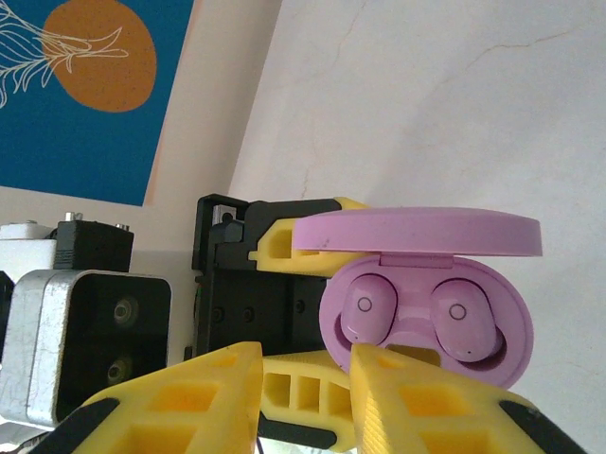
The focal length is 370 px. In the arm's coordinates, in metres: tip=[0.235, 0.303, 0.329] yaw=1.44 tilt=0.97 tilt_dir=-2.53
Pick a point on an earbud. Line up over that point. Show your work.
Earbud: at (468, 335)
Going straight down, the gripper lands at: (564, 316)
Offset right in the image ≈ 0.029 m (measured parallel to the ground, though from here the point appears left of the landing spot)
Offset up in the image ≈ 0.006 m (measured parallel to the ground, though from here the point appears below the landing spot)
Image right, in the arm's axes = (cos(yaw), sin(yaw)) = (cos(1.44), sin(1.44)) = (0.130, 0.991)
Image up, in the arm's axes = (-sin(yaw), cos(yaw)) = (-0.991, 0.130)
Move = offset right × image right + offset up × image up = 0.029 × (0.130, 0.991) + 0.006 × (-0.991, 0.130) = (-0.002, 0.030) m
Goal = tip + move = (0.235, 0.303) + (-0.002, 0.030) = (0.233, 0.333) m
Distance to move = √((-0.002)² + 0.030²) = 0.030 m
Lined up already (within 0.02 m)? 0.030 ≥ 0.02, so no
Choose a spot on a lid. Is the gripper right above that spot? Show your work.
Lid: at (394, 231)
Going straight down, the gripper lands at: (564, 316)
Offset right in the image ≈ 0.028 m (measured parallel to the ground, though from here the point appears left of the landing spot)
Offset up in the image ≈ 0.029 m
Image right, in the arm's axes = (cos(yaw), sin(yaw)) = (cos(1.44), sin(1.44)) = (0.130, 0.991)
Image up, in the arm's axes = (-sin(yaw), cos(yaw)) = (-0.991, 0.130)
Move = offset right × image right + offset up × image up = 0.028 × (0.130, 0.991) + 0.029 × (-0.991, 0.130) = (-0.025, 0.032) m
Goal = tip + move = (0.235, 0.303) + (-0.025, 0.032) = (0.210, 0.335) m
Distance to move = √((-0.025)² + 0.032²) = 0.041 m
Lined up (within 0.02 m)? 0.041 ≥ 0.02, so no
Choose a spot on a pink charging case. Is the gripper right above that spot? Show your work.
Pink charging case: at (418, 300)
Going straight down, the gripper lands at: (564, 316)
Offset right in the image ≈ 0.017 m (measured parallel to the ground, though from here the point appears left of the landing spot)
Offset up in the image ≈ 0.014 m
Image right, in the arm's axes = (cos(yaw), sin(yaw)) = (cos(1.44), sin(1.44)) = (0.130, 0.991)
Image up, in the arm's axes = (-sin(yaw), cos(yaw)) = (-0.991, 0.130)
Move = offset right × image right + offset up × image up = 0.017 × (0.130, 0.991) + 0.014 × (-0.991, 0.130) = (-0.012, 0.019) m
Goal = tip + move = (0.235, 0.303) + (-0.012, 0.019) = (0.223, 0.322) m
Distance to move = √((-0.012)² + 0.019²) = 0.022 m
Lined up (within 0.02 m)? 0.022 ≥ 0.02, so no
